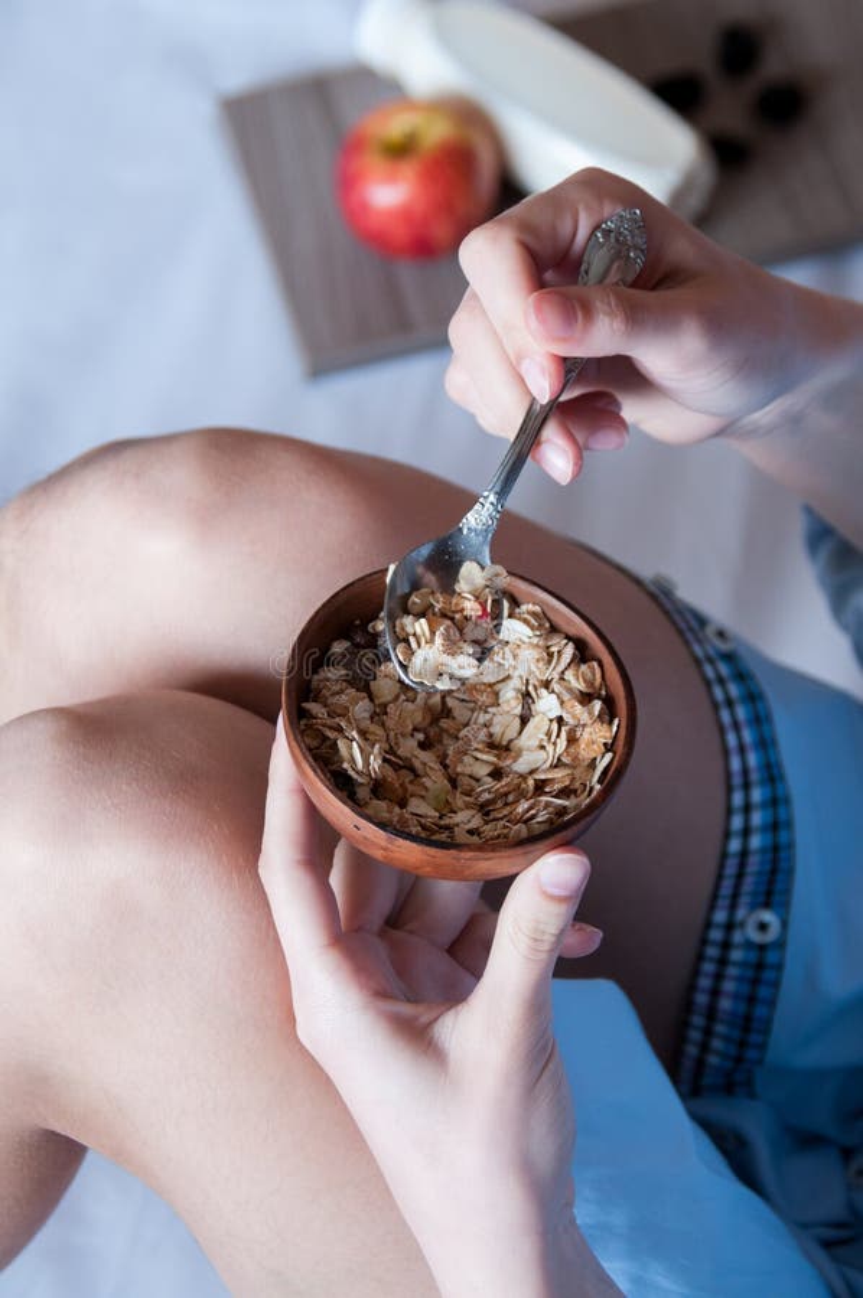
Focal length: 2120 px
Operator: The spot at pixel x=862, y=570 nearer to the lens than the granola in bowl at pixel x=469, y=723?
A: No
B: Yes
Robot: A
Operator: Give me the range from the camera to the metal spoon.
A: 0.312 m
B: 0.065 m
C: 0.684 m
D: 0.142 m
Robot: C
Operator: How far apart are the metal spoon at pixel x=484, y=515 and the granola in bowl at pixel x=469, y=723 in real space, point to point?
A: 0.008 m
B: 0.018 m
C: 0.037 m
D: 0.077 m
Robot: D
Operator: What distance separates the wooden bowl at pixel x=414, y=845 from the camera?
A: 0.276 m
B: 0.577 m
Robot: B
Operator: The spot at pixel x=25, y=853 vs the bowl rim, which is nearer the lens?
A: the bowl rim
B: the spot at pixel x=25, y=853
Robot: A
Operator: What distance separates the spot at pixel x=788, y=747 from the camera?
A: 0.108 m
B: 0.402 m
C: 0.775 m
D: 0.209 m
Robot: C
